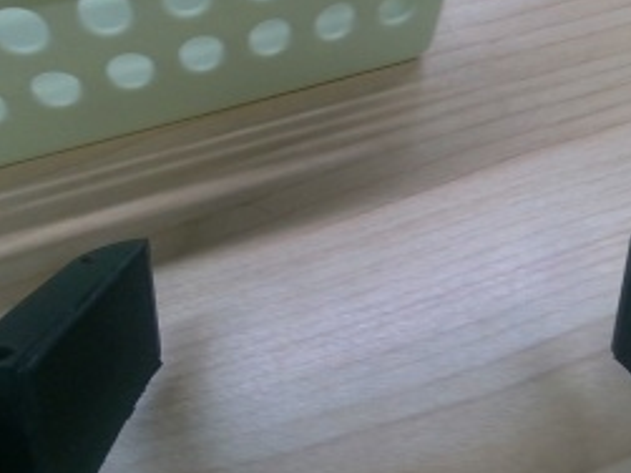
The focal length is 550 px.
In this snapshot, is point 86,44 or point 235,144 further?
point 235,144

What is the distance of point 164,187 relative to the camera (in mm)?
130

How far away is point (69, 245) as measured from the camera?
0.123 metres

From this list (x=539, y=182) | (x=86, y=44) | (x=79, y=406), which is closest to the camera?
(x=79, y=406)

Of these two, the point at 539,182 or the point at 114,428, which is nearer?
the point at 114,428

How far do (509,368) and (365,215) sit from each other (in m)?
0.045

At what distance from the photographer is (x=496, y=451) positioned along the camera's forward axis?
0.104 metres

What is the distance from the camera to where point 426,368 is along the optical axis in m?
0.111

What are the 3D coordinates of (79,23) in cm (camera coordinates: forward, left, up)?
(10.1, 4.3, 3.9)

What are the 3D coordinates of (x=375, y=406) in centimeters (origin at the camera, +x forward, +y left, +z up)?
(10.8, -1.2, -3.3)

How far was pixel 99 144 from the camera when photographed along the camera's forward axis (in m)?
0.134

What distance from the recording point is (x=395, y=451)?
0.104 metres

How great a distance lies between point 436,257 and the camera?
4.78 inches

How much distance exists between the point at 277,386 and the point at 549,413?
0.177ft

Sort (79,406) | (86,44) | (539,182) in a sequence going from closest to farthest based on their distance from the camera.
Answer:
(79,406) → (86,44) → (539,182)

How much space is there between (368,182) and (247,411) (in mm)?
58

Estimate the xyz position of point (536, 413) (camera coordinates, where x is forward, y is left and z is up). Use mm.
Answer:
(107, -44, -35)

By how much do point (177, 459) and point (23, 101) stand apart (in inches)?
3.07

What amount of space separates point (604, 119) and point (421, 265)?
0.215 ft

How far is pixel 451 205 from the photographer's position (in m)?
0.127

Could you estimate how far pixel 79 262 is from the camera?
0.273 feet

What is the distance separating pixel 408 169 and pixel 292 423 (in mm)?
64
